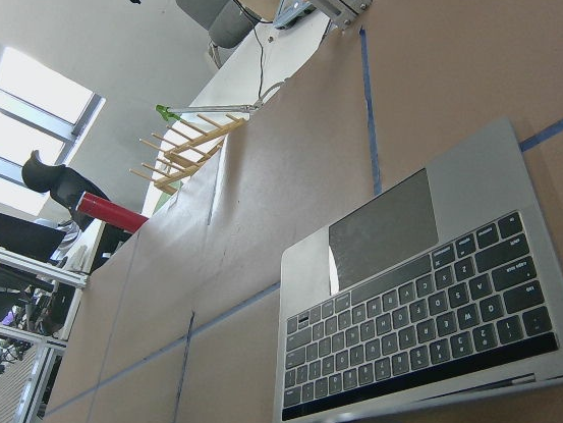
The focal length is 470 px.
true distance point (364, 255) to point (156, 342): 50.5cm
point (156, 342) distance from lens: 82.4cm
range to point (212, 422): 57.5cm
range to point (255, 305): 60.7cm
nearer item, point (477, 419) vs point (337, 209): point (477, 419)
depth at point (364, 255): 46.1cm
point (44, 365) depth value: 185.7cm
